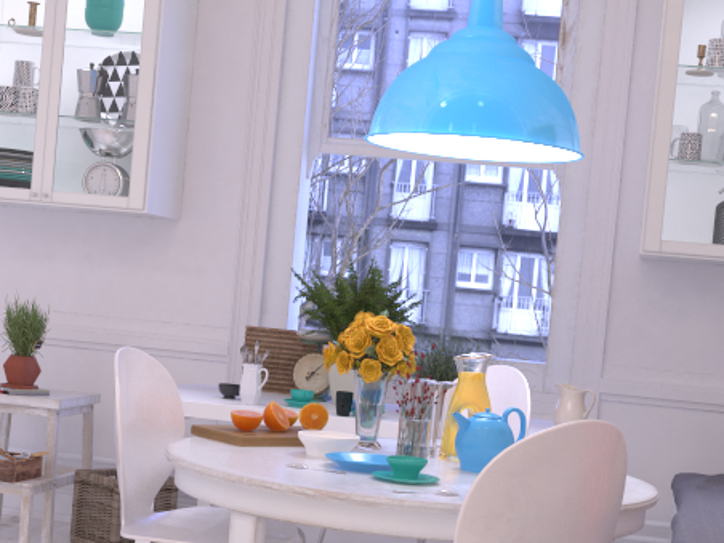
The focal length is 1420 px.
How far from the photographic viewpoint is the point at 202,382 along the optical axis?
5.61 meters

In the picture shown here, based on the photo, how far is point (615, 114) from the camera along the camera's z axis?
532 cm

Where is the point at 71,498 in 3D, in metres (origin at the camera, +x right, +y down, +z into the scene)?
(-1.17, 0.91, 5.69)

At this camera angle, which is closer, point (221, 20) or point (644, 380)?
point (644, 380)

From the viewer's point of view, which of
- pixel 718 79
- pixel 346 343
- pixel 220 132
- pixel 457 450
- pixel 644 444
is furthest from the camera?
pixel 220 132

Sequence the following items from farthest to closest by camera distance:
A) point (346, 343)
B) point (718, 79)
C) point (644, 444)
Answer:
point (644, 444) → point (718, 79) → point (346, 343)

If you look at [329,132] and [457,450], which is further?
[329,132]

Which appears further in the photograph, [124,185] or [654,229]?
[124,185]

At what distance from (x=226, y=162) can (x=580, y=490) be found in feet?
11.4

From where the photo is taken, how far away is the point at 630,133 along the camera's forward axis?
5316mm

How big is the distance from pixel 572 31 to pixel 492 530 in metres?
3.54

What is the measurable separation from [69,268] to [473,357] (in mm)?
2718

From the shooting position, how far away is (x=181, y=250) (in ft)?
18.5

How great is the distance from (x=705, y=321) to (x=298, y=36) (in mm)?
1913

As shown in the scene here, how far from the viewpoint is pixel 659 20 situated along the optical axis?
5.31 m

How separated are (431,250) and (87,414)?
3748 mm

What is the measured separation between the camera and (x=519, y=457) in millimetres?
2284

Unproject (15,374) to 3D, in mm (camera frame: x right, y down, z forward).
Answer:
(-1267, 377, 5210)

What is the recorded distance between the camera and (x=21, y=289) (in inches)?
227

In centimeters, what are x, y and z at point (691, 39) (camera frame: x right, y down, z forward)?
(113, -79, 490)

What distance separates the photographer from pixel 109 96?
530 cm

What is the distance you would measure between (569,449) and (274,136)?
3.43 m

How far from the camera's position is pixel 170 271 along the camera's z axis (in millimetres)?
5649
